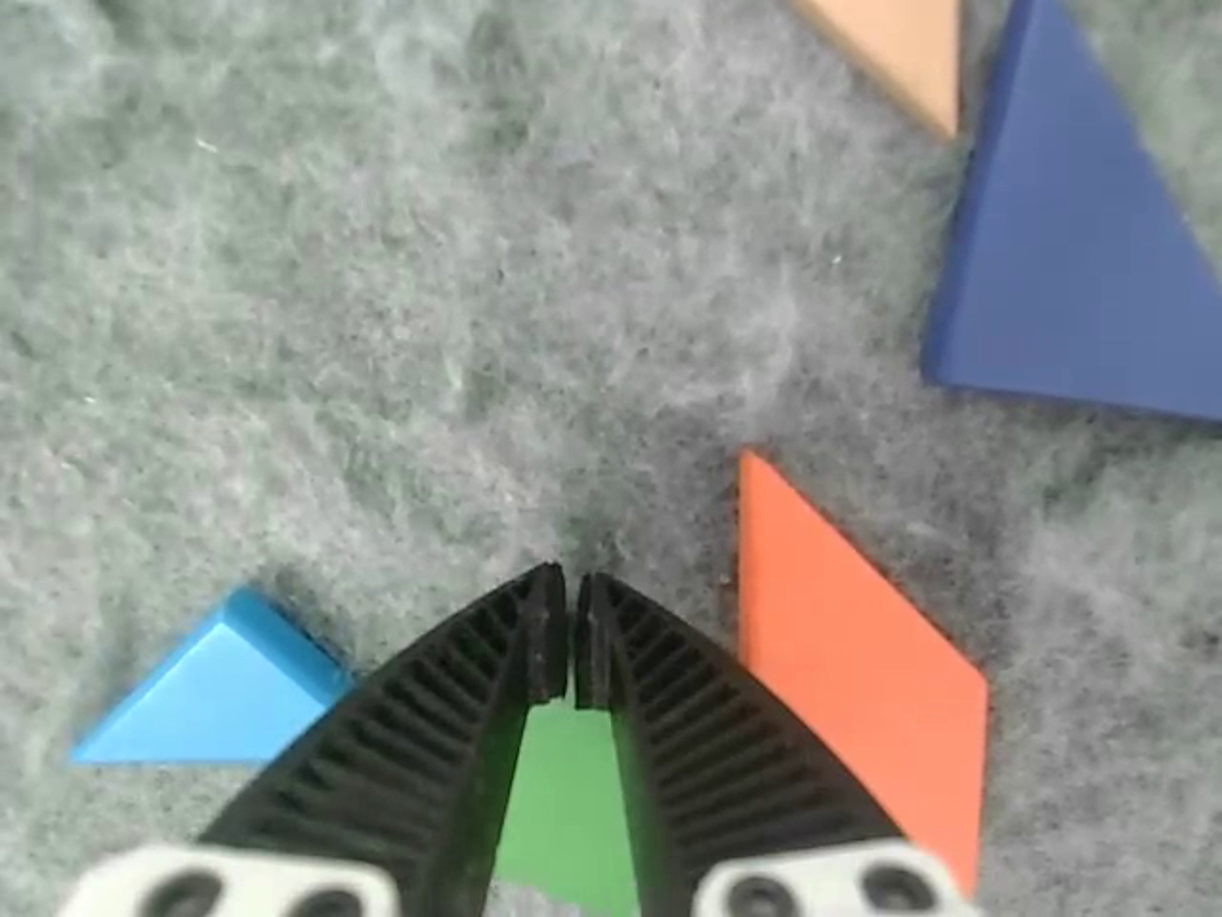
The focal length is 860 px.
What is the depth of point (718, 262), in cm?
11.4
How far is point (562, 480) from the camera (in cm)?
12.2
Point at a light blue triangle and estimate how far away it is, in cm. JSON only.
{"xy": [249, 682], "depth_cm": 12.0}
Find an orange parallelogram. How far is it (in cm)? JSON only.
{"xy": [833, 639], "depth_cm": 11.8}
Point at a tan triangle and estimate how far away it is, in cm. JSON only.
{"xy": [905, 39], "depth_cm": 10.0}
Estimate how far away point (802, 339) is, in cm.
11.7
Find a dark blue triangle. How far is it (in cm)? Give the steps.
Position in the image: (1079, 295)
Opposite edges: (1070, 399), (1110, 82)
Apparent size = sqrt((1110 - 1070)**2 + (399 - 82)**2) = 320 px
True size ~ 3.8 cm
Depth = focal length * true size / apparent size = 860 * 3.8 / 320 = 10.2 cm
